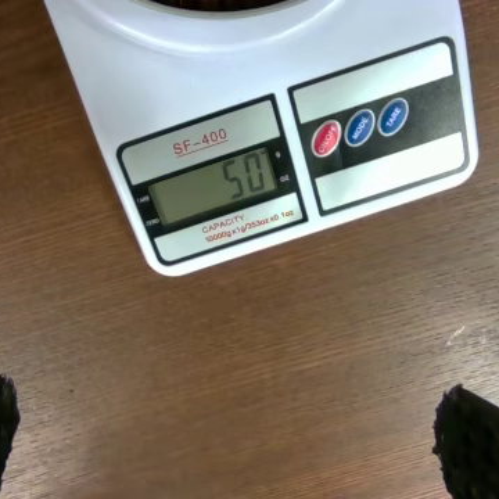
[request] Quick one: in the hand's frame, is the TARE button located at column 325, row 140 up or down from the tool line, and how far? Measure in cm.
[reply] Shift 3.1 cm up.
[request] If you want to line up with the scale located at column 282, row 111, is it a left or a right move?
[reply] right
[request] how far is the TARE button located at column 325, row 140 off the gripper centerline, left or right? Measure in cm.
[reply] Estimate: 3.8 cm right.
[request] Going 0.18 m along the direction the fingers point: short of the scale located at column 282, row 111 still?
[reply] no
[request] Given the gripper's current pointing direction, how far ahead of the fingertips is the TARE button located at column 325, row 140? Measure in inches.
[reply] Something like 4.6 in.
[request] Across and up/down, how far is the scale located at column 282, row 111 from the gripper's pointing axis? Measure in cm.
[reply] Move 2.0 cm right and 4.2 cm up.
